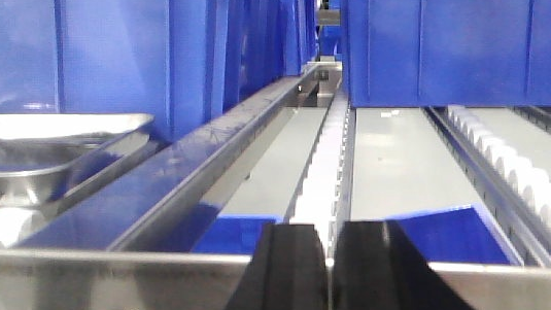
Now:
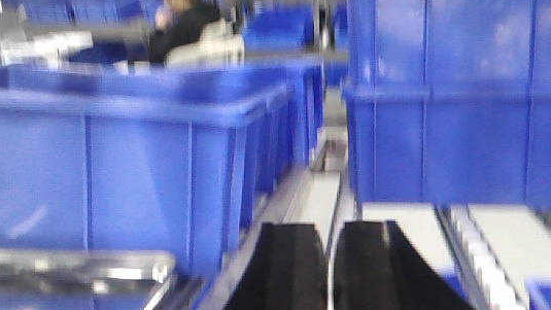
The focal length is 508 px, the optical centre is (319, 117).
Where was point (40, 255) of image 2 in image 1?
[6, 114]
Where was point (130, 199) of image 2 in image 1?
[103, 52]
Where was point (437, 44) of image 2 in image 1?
out of view
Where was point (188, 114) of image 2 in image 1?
out of view
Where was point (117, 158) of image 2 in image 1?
[87, 4]
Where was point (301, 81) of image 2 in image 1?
out of view
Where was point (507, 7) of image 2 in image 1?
out of view
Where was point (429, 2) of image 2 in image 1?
out of view
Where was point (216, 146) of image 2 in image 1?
out of view
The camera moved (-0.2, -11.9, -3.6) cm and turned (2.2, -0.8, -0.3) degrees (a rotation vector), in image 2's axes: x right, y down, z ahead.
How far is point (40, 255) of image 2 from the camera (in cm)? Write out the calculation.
Match in image 1: (6, 114)
Lens distortion: small
Without the rotation = (6, 114) rotated by (-2.2, 0.8, 0.3) degrees = (16, 132)
Disparity in y = 132 - 255 = -123 px
Pixels from centre = 132 - 117 = 15 px
Depth = (focal length × move down - pixels from centre × move ahead) / disparity = (508 × (-11.9) - 15 × (-3.6)) / (-123) = (-6045.2 - (-54)) / (-123) = -5991.2 / (-123) = 48.7 cm
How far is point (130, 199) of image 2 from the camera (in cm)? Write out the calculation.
Match in image 1: (103, 52)
Lens distortion: small
Without the rotation = (103, 52) rotated by (-2.2, 0.8, 0.3) degrees = (112, 71)
Disparity in y = 71 - 199 = -128 px
Pixels from centre = 71 - 117 = -46 px
Depth = (focal length × move down - pixels from centre × move ahead) / disparity = (508 × (-11.9) - (-46) × (-3.6)) / (-128) = (-6045.2 - 165.6) / (-128) = -6210.8 / (-128) = 48.5 cm
